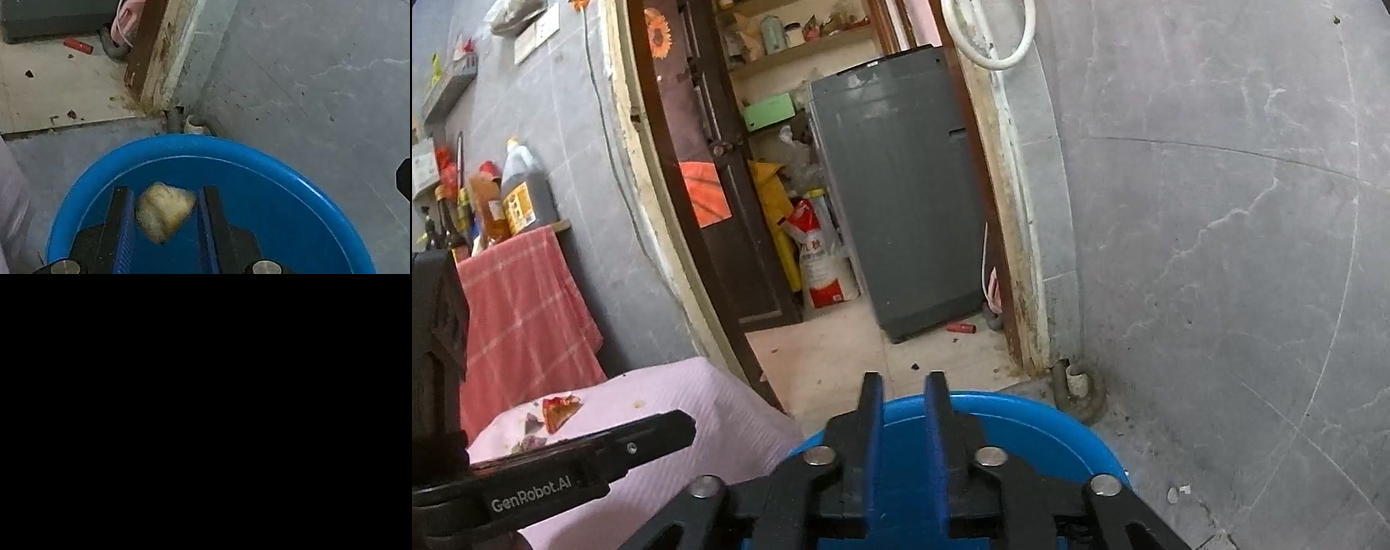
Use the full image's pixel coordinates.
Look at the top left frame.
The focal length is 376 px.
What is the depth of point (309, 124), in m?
0.698
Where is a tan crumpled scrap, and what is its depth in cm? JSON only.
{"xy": [164, 212], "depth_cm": 12.0}
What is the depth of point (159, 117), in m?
1.002
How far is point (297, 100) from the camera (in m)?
0.724
